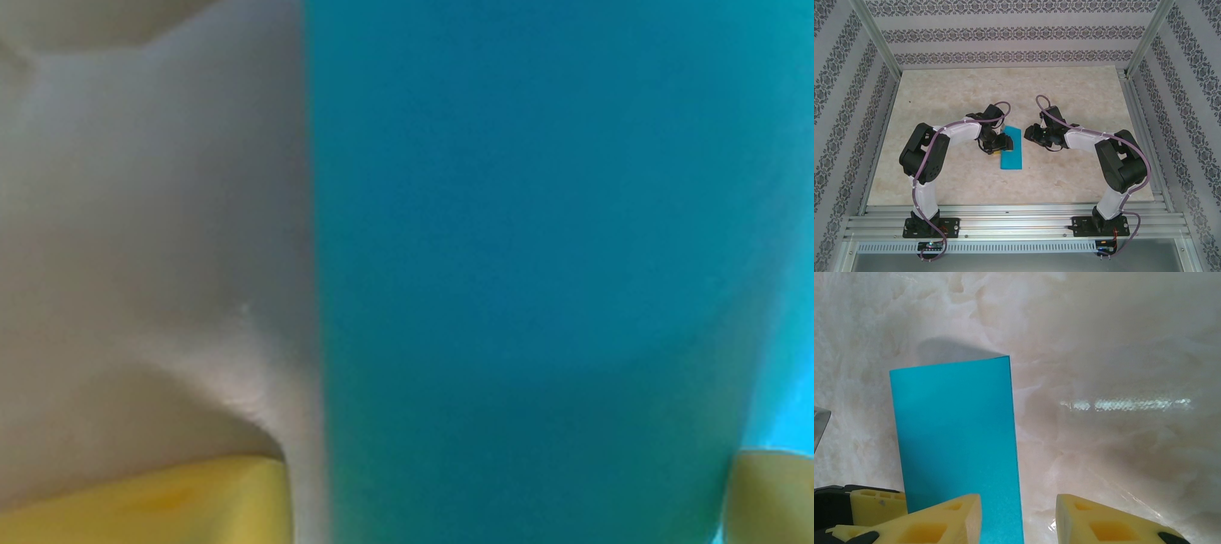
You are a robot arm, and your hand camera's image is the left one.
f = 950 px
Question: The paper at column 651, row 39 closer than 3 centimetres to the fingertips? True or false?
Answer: false

